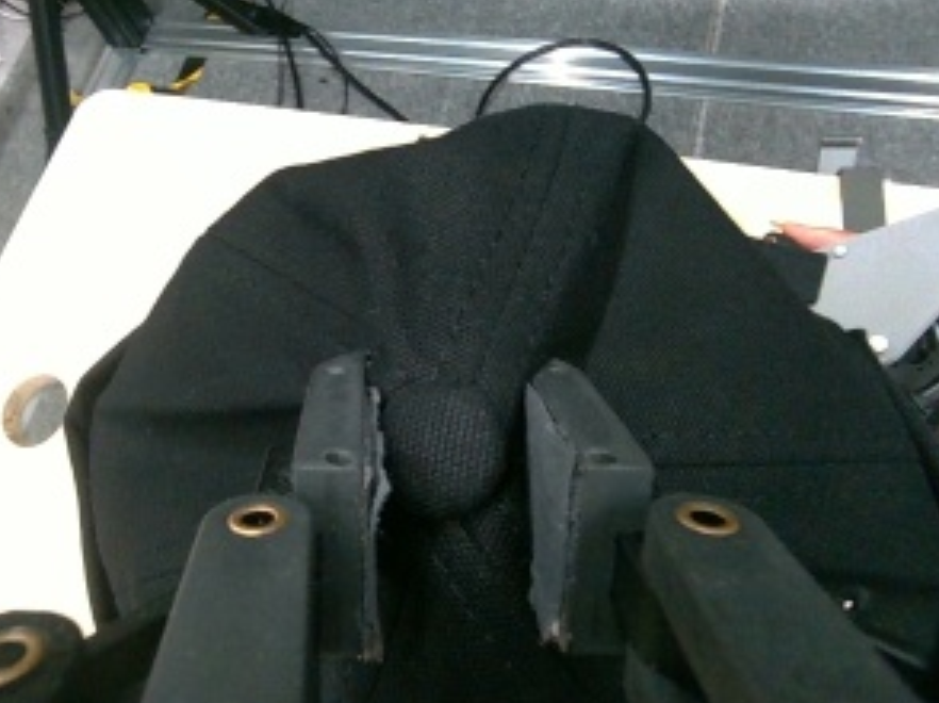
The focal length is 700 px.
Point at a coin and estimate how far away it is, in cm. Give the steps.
Position in the image: (33, 410)
Opposite edges: (8, 436), (60, 385)
Apparent size = sqrt((60 - 8)^2 + (436 - 385)^2) = 73 px
Actual size ≈ 4.7 cm
Distance from the camera = focal length * actual size / apparent size = 700 * 4.7 / 73 = 45.1 cm
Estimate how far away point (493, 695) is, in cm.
9.4
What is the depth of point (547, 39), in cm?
121.0
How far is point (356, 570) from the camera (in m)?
0.081
